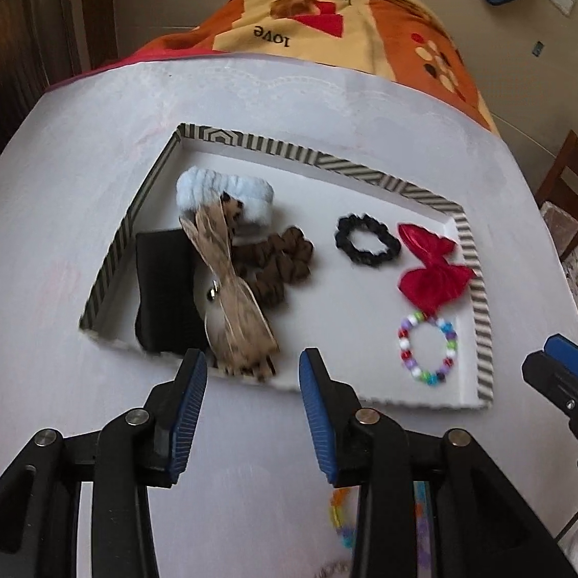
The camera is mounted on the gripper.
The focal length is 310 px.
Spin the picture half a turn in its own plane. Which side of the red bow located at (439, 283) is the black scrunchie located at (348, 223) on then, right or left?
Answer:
Right
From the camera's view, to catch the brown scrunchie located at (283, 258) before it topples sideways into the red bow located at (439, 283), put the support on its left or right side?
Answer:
Right
